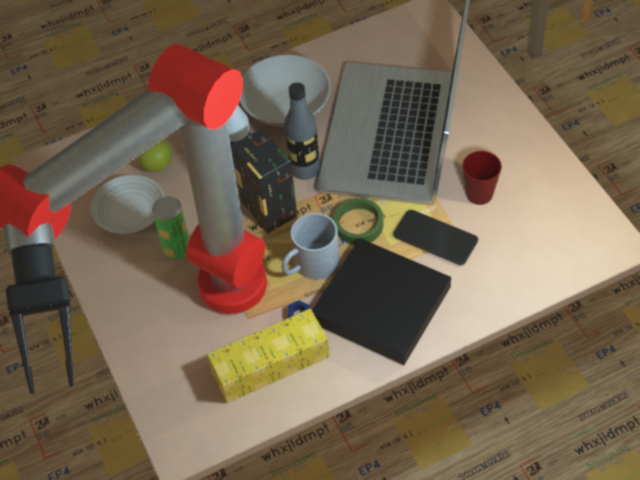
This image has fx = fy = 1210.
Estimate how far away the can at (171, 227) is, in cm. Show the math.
Real size ~ 5.1 cm
Opposite edges: (158, 231), (185, 224)
Size in pixels = sqrt((185 - 158)**2 + (231 - 224)**2) = 28 px
Distance from the camera = focal length * real size / size in pixels = 1210 * 5.1 / 28 = 220.4 cm
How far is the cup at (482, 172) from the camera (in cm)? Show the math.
Real size ~ 10.1 cm
Opposite edges: (482, 151), (482, 204)
Size in pixels = 204 - 151 = 53 px
Distance from the camera = focal length * real size / size in pixels = 1210 * 10.1 / 53 = 230.6 cm
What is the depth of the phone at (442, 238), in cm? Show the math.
Real size ~ 14.7 cm
Opposite edges: (400, 221), (471, 251)
Size in pixels = sqrt((471 - 400)**2 + (251 - 221)**2) = 77 px
Distance from the camera = focal length * real size / size in pixels = 1210 * 14.7 / 77 = 231.0 cm
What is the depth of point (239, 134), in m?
2.268
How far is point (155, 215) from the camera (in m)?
2.168
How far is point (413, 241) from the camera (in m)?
2.252
